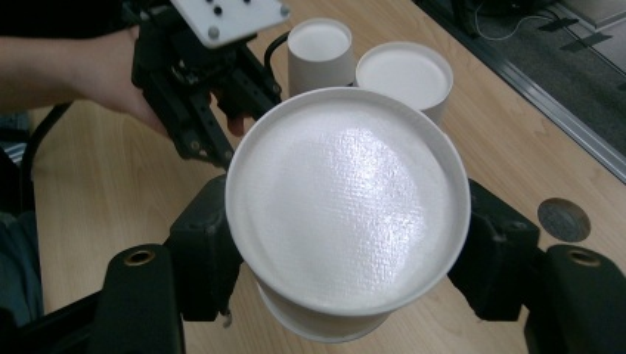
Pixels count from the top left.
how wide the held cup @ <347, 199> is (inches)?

2.2 in

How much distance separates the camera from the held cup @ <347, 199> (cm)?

7.8 cm

